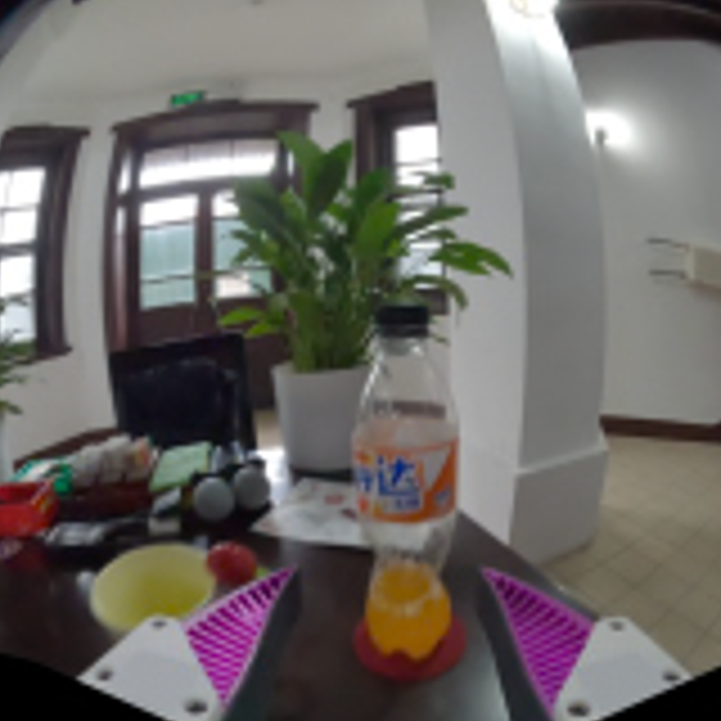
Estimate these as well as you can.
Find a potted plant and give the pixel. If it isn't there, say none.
[331, 299]
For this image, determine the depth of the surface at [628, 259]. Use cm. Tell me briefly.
245 cm or so.
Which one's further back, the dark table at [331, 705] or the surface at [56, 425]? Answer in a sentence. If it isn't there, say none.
The surface at [56, 425] is further.
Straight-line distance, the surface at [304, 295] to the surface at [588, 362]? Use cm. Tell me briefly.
~106 cm
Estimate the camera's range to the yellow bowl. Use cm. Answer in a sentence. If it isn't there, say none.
I'd estimate 20 cm.
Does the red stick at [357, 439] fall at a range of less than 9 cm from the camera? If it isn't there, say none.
none
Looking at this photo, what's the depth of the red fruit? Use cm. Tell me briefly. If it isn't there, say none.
Estimated at 20 cm.
